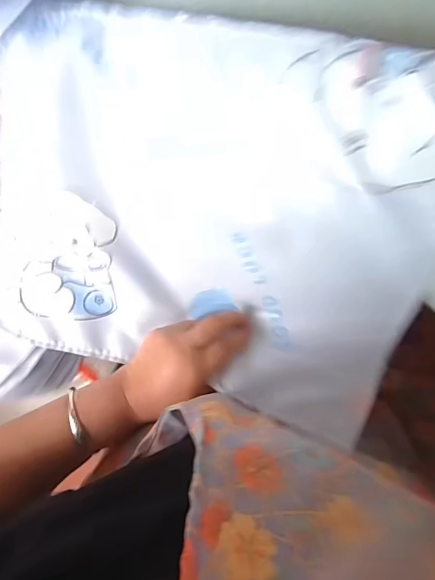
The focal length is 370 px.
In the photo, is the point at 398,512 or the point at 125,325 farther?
the point at 125,325

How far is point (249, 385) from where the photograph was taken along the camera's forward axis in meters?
0.350

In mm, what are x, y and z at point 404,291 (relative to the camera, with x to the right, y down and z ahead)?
(151, 1, 303)

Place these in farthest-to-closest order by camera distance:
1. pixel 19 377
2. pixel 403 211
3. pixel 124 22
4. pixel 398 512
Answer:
pixel 19 377 → pixel 124 22 → pixel 403 211 → pixel 398 512

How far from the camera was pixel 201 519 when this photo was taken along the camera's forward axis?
17.6cm

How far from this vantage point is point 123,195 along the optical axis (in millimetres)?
357

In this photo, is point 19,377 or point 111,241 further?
point 19,377

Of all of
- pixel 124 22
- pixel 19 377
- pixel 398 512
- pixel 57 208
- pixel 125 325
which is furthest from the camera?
pixel 19 377

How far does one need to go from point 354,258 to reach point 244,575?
236 mm

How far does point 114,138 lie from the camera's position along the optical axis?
339mm

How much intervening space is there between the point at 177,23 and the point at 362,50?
0.148m

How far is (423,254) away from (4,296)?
395mm

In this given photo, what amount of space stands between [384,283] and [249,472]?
18.9cm

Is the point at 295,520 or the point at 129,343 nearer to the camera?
the point at 295,520

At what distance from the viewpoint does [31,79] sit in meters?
0.322

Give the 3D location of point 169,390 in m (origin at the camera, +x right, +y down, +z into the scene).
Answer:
(-0.045, 0.090, 0.333)

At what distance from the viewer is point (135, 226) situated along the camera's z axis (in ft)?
1.205

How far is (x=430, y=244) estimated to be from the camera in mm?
279

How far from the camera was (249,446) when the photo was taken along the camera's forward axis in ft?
0.744

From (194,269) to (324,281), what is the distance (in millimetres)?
133

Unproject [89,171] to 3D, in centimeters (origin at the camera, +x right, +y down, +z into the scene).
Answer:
(-12.4, -11.5, 35.1)

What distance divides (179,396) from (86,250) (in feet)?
0.571

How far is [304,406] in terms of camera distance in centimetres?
33.3
